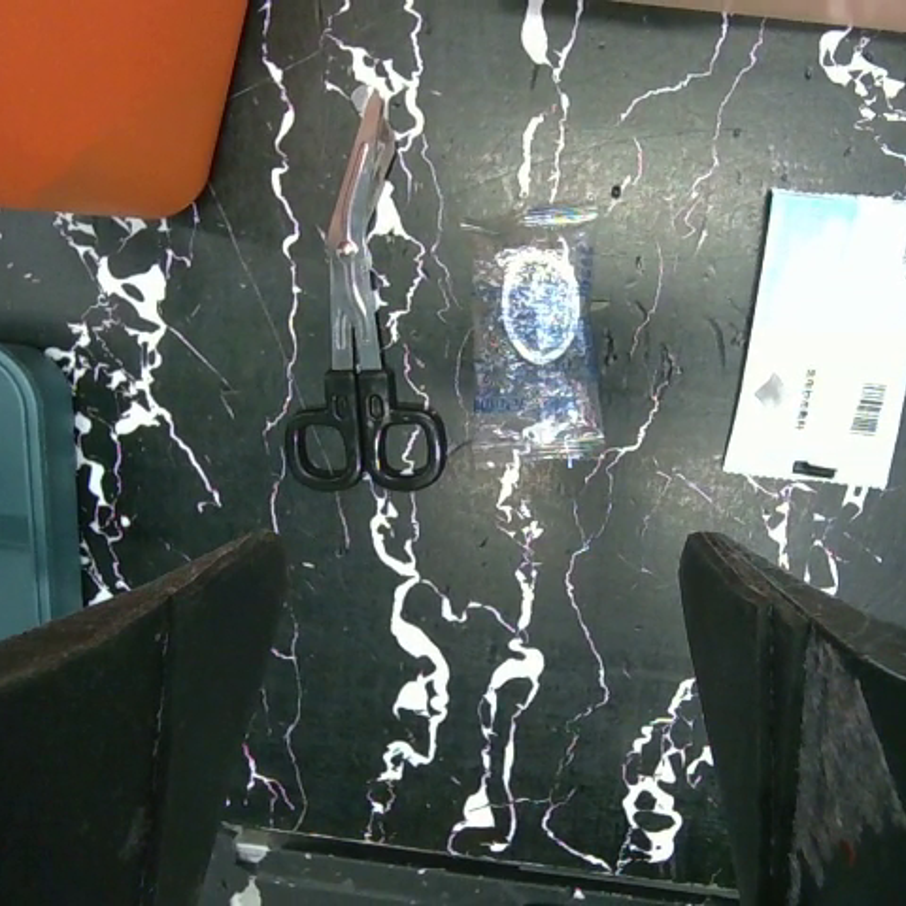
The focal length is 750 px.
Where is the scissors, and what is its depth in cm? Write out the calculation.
Pixel: (363, 406)
Edge pixels: (366, 102), (366, 474)
Size in the image = 474 - 102 = 372 px
True size ≈ 13.5 cm
Depth = focal length * true size / size in the image = 750 * 13.5 / 372 = 27.2 cm
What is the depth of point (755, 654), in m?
0.106
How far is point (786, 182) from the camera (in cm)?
25.4
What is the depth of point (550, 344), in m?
0.258
